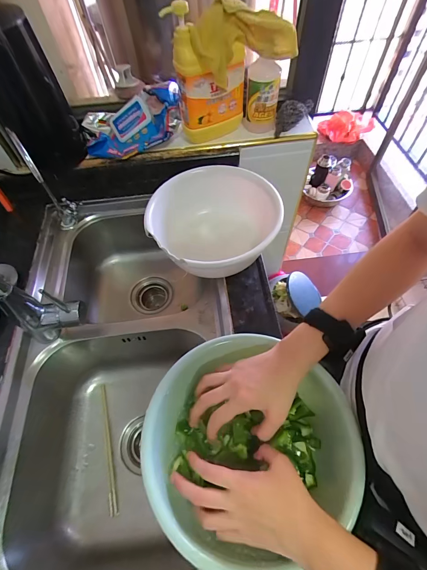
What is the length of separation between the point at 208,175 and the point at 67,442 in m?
0.607

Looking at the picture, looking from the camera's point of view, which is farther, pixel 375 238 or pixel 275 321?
pixel 375 238

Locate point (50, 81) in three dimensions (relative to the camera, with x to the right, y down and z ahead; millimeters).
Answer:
(-338, -421, 605)

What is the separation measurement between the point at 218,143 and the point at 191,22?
228 millimetres

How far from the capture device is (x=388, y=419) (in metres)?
0.277

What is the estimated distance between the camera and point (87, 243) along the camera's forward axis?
75.3cm

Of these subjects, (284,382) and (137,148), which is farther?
(137,148)

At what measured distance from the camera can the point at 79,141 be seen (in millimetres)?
707

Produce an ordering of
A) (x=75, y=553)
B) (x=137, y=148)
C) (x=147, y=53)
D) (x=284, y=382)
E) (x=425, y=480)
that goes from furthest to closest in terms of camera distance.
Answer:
(x=147, y=53), (x=137, y=148), (x=75, y=553), (x=284, y=382), (x=425, y=480)

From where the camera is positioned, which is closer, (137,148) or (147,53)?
(137,148)

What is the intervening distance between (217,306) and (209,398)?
211 mm

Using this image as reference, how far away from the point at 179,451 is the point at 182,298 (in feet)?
1.296

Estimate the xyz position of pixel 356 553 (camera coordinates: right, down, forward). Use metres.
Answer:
(0.124, 0.231, 0.252)

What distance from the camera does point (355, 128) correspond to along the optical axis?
2.029 metres

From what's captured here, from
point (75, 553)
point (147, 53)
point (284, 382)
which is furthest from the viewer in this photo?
point (147, 53)

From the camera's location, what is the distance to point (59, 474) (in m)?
0.546

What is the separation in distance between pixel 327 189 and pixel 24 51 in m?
1.652

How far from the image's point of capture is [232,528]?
0.996 ft

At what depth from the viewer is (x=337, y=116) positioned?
2.143 m

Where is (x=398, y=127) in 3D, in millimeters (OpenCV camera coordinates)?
(1139, -971, 1796)

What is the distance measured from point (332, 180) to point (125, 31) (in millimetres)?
1363

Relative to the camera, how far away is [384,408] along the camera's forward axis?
0.281 m

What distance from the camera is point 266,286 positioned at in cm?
56.4
